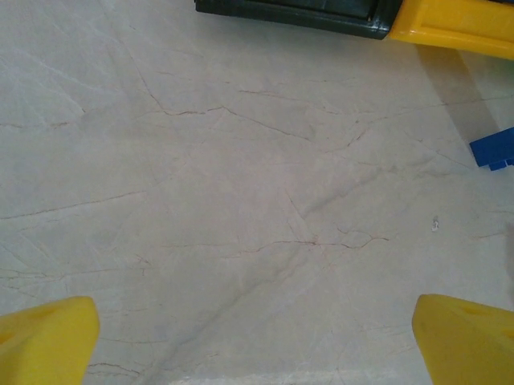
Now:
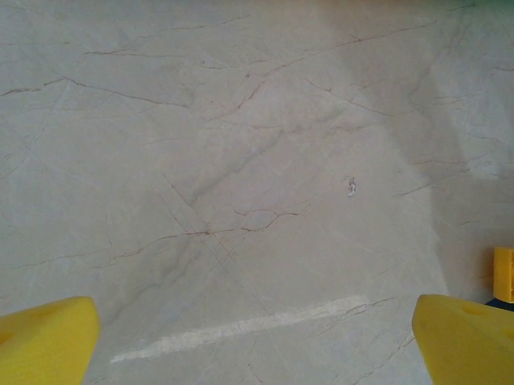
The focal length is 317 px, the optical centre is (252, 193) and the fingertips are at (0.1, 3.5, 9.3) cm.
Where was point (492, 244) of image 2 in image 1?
out of view
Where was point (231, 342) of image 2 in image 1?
[324, 344]
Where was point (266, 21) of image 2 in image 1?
[374, 82]
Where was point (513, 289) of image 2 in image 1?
out of view
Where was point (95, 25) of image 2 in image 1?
[249, 72]
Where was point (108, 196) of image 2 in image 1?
[242, 200]
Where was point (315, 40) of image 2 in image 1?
[411, 100]
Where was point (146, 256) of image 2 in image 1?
[264, 254]
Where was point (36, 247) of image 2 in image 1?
[183, 232]
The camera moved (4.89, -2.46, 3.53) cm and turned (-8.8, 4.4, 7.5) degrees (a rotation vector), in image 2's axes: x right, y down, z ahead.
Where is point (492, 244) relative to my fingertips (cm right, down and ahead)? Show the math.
In image 1: out of view, so can't triangulate
Depth by eye ~ 21.3 cm
Right of the camera ~ 16.4 cm
Down from the camera ~ 3.5 cm
From the fingertips = (right, down, depth) - fingertips = (16.4, 3.5, 21.3) - (0.1, 3.5, 9.3) = (16.3, 0.0, 12.0) cm
If I closed now, would that point be between the fingertips? no
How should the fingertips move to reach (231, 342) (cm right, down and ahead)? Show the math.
In image 1: (324, 344)
Lens distortion: small
With the camera's turn undone = (324, 344) rotated by (8.8, -4.4, -7.5) degrees = (310, 278)
Disparity in x = 310 - 231 = 79 px
Pixels from centre = 310 - 252 = 58 px
Depth = (focal length * move right - pixels from centre * move ahead) / disparity = (317 * 4.89 - 58 * 3.53) / 79 = (1550.13 - 204.74) / 79 = 1345.39 / 79 = 17.0 cm
Right of the camera = (x - centre x) * depth / focal length = (231 - 252) * 17.0 / 317 = -1.1 cm
Down from the camera = (y - centre y) * depth / focal length = (342 - 193) * 17.0 / 317 = 8.0 cm
From the fingertips = (right, down, depth) - fingertips = (-1.1, 8.0, 17.0) - (0.1, 3.5, 9.3) = (-1.2, 4.5, 7.7) cm
If I closed now, would that point be between the fingertips? no
